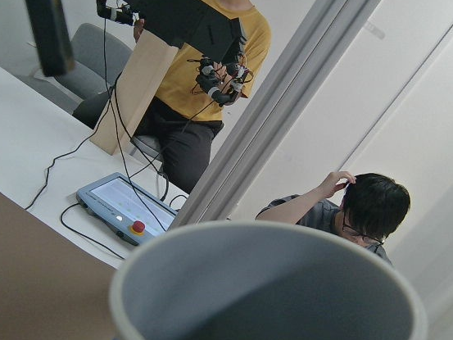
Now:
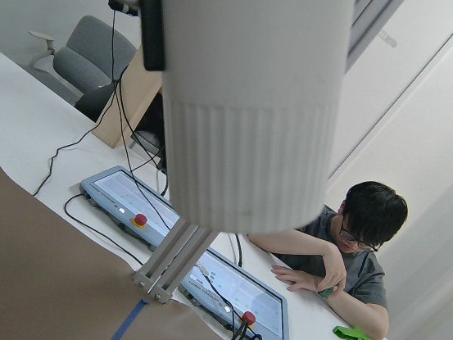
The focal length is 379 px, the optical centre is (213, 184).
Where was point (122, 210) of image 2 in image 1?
[119, 218]
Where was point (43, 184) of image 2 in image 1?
[38, 196]
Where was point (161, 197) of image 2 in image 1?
[161, 202]
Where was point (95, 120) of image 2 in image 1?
[92, 127]
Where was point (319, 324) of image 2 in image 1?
hidden
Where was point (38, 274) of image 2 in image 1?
[26, 289]
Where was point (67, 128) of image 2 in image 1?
[64, 137]
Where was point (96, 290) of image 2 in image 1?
[87, 303]
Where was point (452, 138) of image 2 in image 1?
out of view
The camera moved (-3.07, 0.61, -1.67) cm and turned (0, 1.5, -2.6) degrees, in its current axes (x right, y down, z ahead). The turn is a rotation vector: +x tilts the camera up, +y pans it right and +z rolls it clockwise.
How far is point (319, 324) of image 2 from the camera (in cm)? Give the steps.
Same point in image 1: hidden, so can't triangulate
Depth by eye ≈ 110.6 cm
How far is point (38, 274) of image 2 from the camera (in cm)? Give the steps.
Same point in image 1: (26, 289)
Lens distortion: small
Without the rotation = (26, 289) rotated by (0, -1.5, 2.6) degrees = (9, 281)
Disparity in x = 9 - 38 = -29 px
Pixels from centre = 9 - 213 = -204 px
Depth = (focal length × move right - pixels from centre × move ahead) / disparity = (379 × (-3.07) - (-204) × (-1.67)) / (-29) = (-1163.53 - 340.68) / (-29) = -1504.21 / (-29) = 51.9 cm
